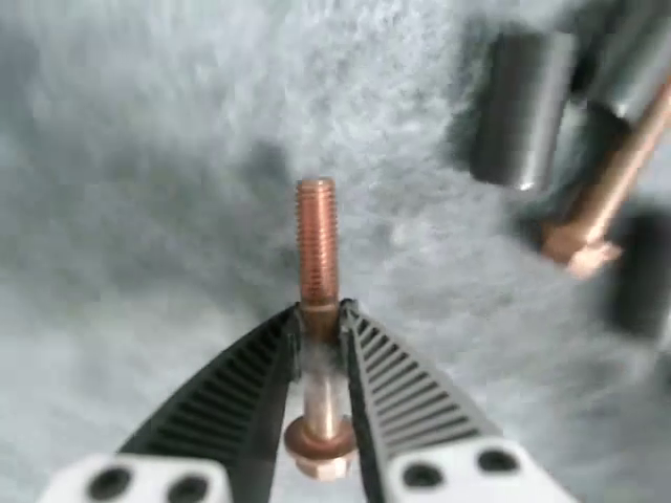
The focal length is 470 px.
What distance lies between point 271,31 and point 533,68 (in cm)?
6.2

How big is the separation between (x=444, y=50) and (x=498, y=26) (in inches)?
0.55

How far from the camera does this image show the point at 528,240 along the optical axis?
0.132 metres

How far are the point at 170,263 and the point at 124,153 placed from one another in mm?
32

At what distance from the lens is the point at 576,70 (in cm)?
11.5

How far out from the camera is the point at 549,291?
13.6 centimetres

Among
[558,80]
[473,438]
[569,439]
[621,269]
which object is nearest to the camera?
[473,438]

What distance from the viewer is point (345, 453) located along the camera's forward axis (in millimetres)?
123

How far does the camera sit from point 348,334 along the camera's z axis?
0.116m

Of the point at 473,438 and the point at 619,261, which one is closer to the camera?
the point at 473,438

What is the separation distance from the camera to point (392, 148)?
0.408 feet

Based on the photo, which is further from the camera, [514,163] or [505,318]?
[505,318]

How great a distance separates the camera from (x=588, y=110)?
0.394ft

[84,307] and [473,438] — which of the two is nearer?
[473,438]

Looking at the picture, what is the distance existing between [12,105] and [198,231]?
2.21 inches

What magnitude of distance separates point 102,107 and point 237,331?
7.0 cm

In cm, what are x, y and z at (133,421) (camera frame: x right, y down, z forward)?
(-6.4, 5.4, 15.0)

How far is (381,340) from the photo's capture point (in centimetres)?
11.1

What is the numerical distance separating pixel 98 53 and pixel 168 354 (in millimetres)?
84

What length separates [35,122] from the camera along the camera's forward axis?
123 millimetres

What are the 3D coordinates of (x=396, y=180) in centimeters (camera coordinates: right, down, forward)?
(1.6, -1.9, 12.7)

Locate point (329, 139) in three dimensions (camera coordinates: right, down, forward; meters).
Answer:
(-0.002, -0.029, 0.124)

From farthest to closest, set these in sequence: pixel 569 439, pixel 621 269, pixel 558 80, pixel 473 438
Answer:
pixel 569 439
pixel 621 269
pixel 558 80
pixel 473 438
